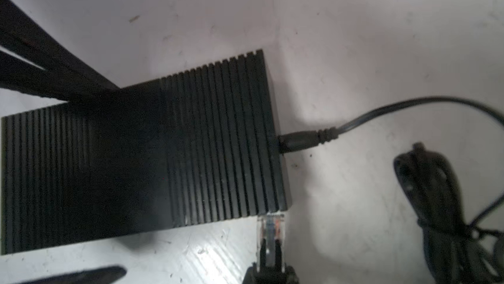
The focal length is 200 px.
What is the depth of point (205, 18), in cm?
12.2
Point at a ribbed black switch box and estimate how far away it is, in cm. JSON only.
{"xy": [135, 159], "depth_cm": 9.3}
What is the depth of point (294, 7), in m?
0.115
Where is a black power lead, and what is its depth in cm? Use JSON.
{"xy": [307, 139], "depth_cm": 9.2}
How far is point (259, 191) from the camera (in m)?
0.080
